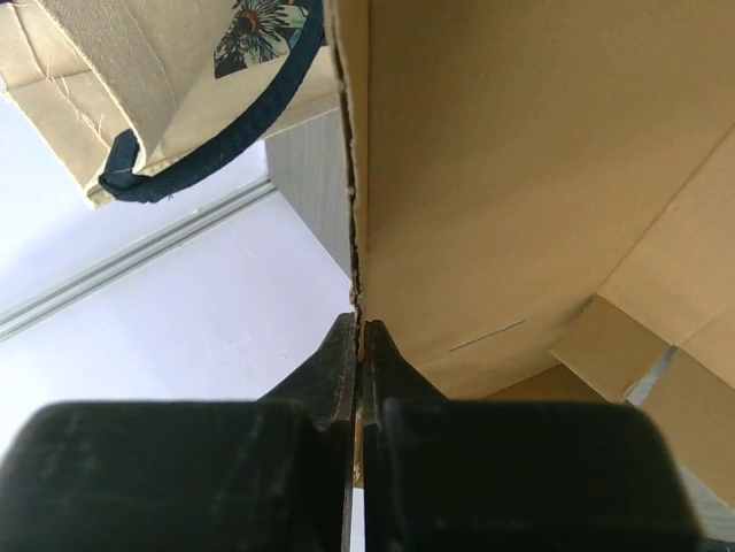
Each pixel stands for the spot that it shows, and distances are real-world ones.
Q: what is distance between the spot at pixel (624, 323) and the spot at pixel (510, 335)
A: A string stretched from the spot at pixel (624, 323) to the spot at pixel (510, 335) would measure 8.5 centimeters.
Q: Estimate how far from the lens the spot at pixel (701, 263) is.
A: The spot at pixel (701, 263) appears at a camera distance of 24.6 centimeters.
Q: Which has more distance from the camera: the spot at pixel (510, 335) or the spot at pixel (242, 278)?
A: Of the spot at pixel (242, 278) and the spot at pixel (510, 335), the one farther from the camera is the spot at pixel (242, 278).
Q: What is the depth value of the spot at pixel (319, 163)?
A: Relative to the camera, the spot at pixel (319, 163) sits at a depth of 61.1 centimeters.
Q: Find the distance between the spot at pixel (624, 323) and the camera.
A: The camera is separated from the spot at pixel (624, 323) by 30.3 centimeters.
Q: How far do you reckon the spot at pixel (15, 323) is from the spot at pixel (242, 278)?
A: The Euclidean distance from the spot at pixel (15, 323) to the spot at pixel (242, 278) measures 36.5 centimeters.
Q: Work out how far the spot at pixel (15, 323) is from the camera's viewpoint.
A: The distance between the lens and the spot at pixel (15, 323) is 72.2 centimeters.
